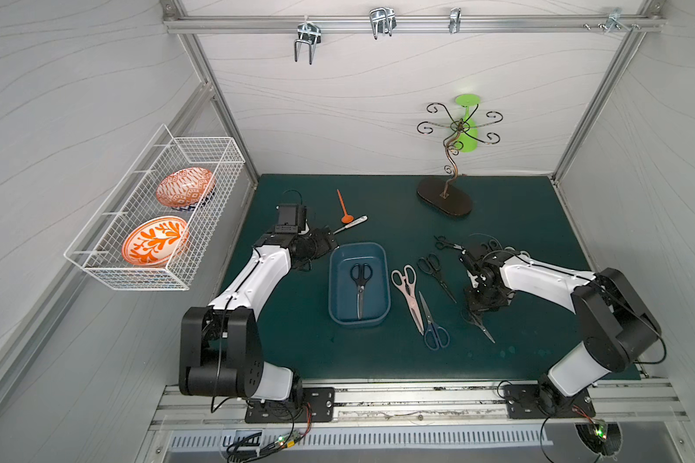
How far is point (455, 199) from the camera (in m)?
1.155
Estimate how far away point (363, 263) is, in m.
0.984
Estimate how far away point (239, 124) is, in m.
1.080
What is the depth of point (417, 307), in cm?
90.5
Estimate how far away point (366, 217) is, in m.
1.108
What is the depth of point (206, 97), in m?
0.903
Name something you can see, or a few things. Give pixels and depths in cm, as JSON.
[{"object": "pink handled scissors", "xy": [405, 279], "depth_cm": 95.7}, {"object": "black scissors", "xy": [360, 274], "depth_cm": 95.9}, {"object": "black scissors", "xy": [430, 265], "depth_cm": 98.6}, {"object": "blue handled scissors", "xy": [436, 336], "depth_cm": 84.9}, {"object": "orange plastic spoon", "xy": [348, 218], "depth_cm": 111.1}, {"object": "black metal tree stand", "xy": [449, 197], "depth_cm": 115.1}]
